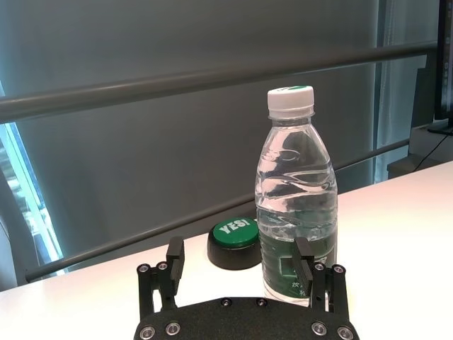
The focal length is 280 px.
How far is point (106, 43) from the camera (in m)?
0.738
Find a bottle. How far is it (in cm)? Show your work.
Pixel: (296, 193)
Edge pixels: (255, 195), (337, 195)
Size in pixels = 337 - 255 = 82 px
True size ≈ 5.8 cm
Depth = focal length × true size / size in pixels = 280 × 5.8 / 82 = 19.8 cm
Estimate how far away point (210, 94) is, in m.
0.902
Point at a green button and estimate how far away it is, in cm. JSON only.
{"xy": [236, 233], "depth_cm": 37.1}
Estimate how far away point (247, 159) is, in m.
1.029
